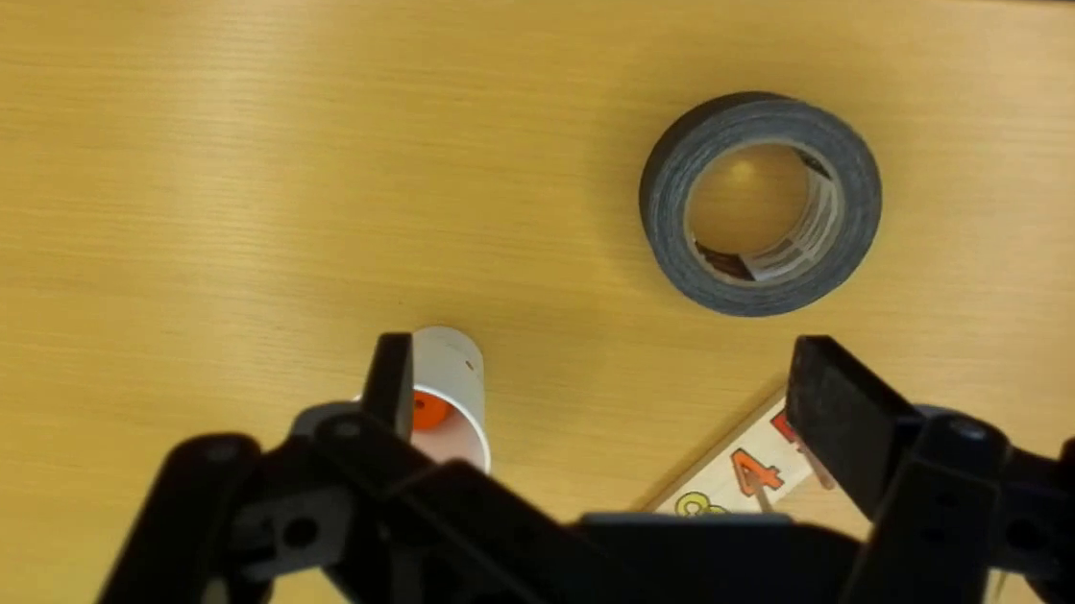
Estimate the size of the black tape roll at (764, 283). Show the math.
Actual span ≈ 12.4 cm
Edge pixels: (640, 204), (880, 204)
Apparent span = 880 - 640 = 240 px
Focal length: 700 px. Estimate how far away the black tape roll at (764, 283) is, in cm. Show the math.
Distance = focal length * actual span / apparent span = 700 * 12.4 / 240 = 36.2 cm
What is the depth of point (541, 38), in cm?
41.3
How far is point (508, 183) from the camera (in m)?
0.44
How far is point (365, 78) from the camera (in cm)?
43.3
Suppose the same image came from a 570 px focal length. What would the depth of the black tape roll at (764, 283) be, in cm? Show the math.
Distance = focal length * actual span / apparent span = 570 * 12.4 / 240 = 29.4 cm
